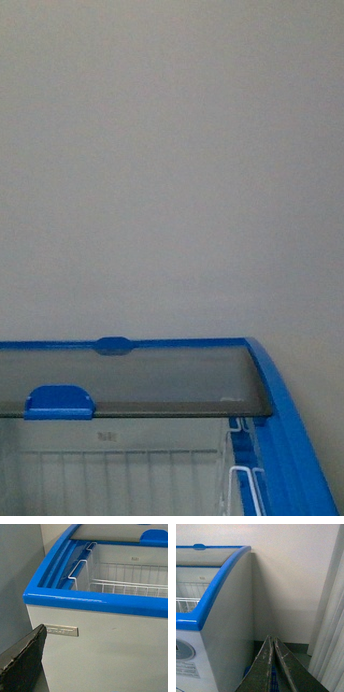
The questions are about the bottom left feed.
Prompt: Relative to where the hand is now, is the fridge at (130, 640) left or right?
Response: right

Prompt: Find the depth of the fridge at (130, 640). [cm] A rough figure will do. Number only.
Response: 31

